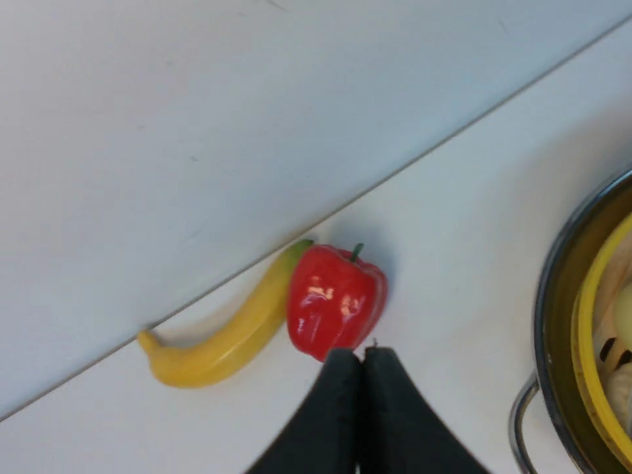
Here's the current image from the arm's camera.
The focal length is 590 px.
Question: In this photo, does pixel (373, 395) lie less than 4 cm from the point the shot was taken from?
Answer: No

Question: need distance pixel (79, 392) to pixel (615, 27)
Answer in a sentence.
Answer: Pixel (615, 27) lies at a distance from pixel (79, 392) of about 55.6 cm.

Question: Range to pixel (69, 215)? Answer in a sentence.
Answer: The photo places pixel (69, 215) at a depth of 37.2 cm.

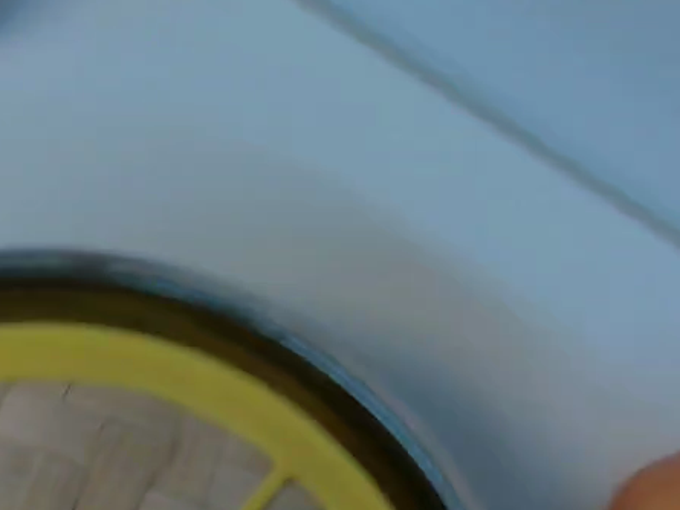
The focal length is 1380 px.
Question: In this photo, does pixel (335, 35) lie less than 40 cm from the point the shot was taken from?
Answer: No

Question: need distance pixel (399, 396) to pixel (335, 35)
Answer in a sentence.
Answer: Pixel (335, 35) lies at a distance from pixel (399, 396) of about 13.1 cm.

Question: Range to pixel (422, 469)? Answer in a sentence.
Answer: The photo places pixel (422, 469) at a depth of 36.0 cm.

